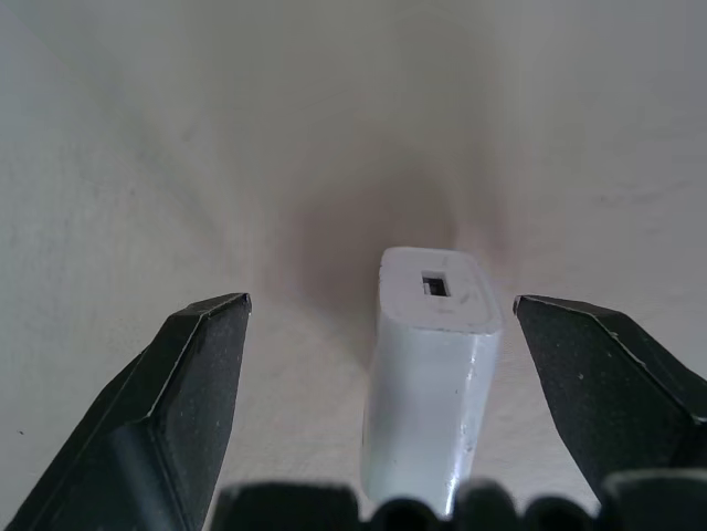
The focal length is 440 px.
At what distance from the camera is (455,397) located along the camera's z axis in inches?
3.12

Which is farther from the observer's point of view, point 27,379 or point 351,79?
point 27,379

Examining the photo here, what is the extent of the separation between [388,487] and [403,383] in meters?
0.027

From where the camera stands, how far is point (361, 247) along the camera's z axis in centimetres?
11.1

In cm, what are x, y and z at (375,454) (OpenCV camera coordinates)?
(0.6, 3.9, 9.0)

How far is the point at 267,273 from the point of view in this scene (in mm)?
116

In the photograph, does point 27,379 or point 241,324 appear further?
point 27,379

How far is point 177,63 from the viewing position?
0.333 feet

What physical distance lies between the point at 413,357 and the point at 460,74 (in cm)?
6.3

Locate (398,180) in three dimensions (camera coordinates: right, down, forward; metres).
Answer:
(0.012, -0.020, 0.105)

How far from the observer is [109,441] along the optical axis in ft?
0.185

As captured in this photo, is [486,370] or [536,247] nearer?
[486,370]

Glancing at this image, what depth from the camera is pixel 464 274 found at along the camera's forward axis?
0.302ft

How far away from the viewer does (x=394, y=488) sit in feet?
0.295

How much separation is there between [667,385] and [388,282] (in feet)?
0.166

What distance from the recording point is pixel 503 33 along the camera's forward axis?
0.093m

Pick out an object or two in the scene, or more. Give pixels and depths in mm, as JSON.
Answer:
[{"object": "white charger", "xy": [432, 365], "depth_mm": 78}]

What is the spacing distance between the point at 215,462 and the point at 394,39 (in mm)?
94
